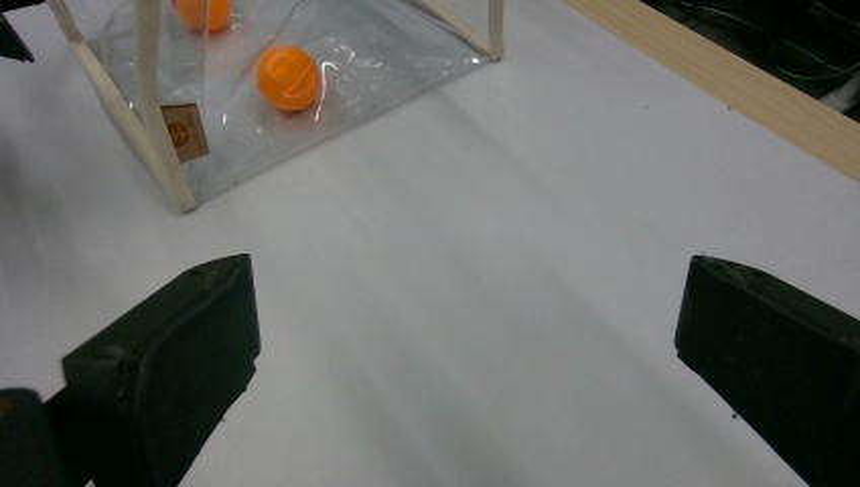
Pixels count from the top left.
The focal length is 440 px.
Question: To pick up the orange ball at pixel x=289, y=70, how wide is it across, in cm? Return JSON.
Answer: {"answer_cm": 3.9}

